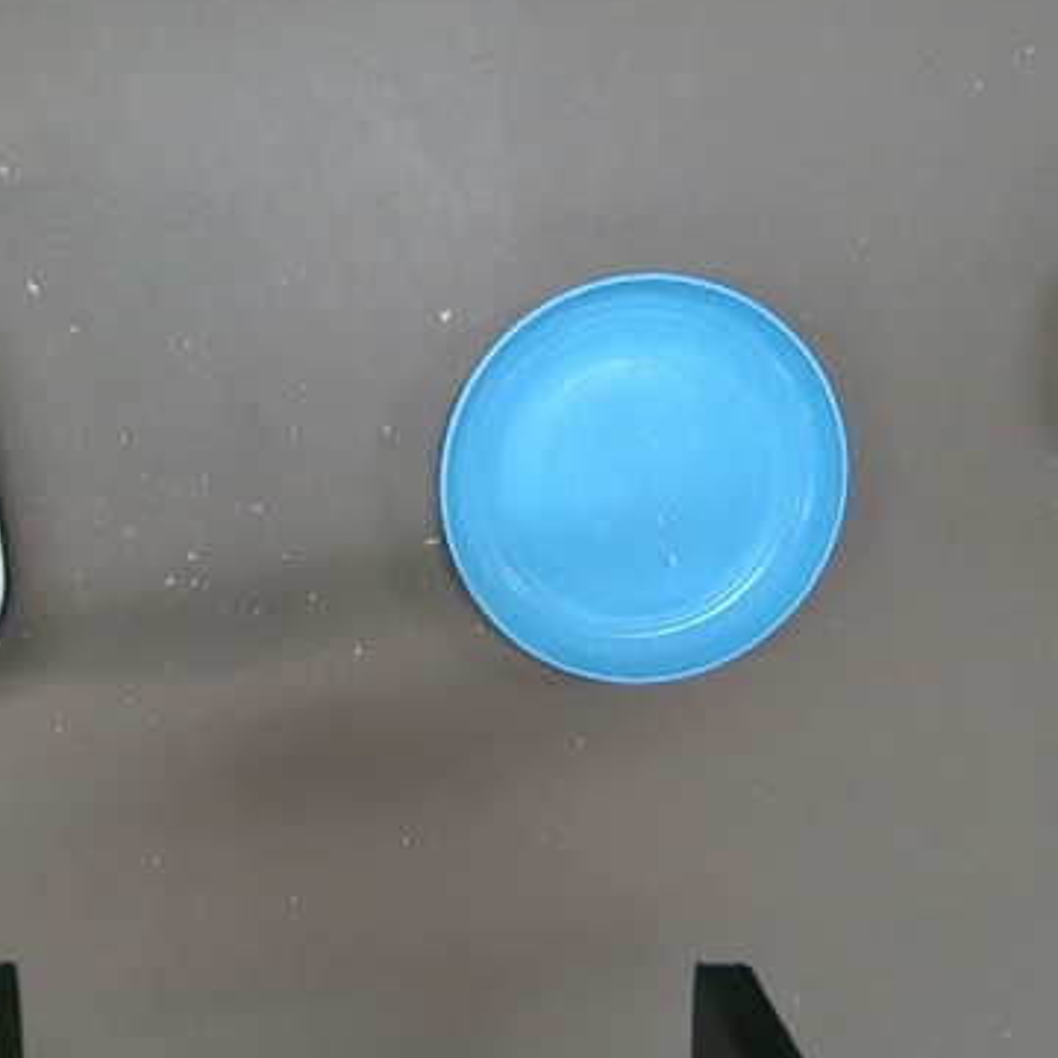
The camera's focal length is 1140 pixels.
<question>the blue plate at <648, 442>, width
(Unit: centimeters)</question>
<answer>Maybe 19.9 cm.</answer>
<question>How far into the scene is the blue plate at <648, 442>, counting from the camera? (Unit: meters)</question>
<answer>The blue plate at <648, 442> sits about 0.562 m away.</answer>
